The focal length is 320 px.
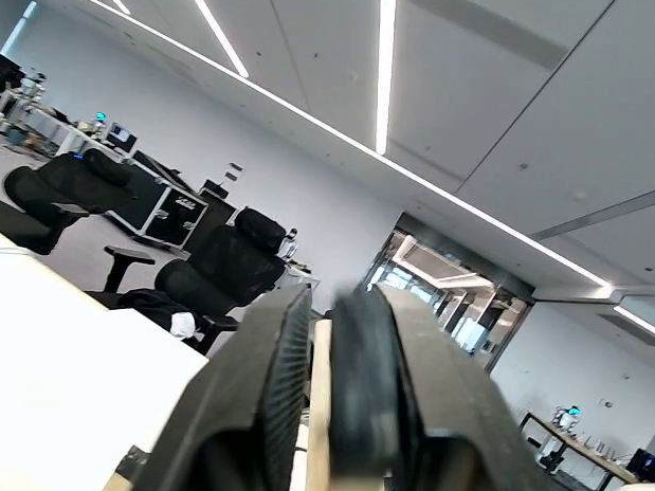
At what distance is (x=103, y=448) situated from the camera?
0.373m

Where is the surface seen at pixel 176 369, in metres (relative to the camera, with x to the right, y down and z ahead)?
(-0.290, 0.239, 0.609)

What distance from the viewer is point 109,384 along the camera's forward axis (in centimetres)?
48.1

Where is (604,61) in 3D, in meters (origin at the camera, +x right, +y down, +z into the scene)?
(1.432, -0.947, 1.665)

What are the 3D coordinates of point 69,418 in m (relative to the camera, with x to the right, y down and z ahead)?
(-0.317, 0.212, 0.387)

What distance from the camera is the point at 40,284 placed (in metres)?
0.638

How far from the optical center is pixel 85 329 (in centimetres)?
57.9

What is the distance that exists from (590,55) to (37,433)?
8.079 ft

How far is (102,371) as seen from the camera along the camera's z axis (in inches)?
19.59

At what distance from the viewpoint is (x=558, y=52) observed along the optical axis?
5.900 feet

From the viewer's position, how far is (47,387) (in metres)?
0.411

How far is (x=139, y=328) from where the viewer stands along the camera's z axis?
2.238ft

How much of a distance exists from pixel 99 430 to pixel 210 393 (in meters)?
0.481

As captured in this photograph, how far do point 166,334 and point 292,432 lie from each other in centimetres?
75.0

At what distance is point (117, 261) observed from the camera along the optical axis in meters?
1.459

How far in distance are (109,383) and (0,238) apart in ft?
1.629
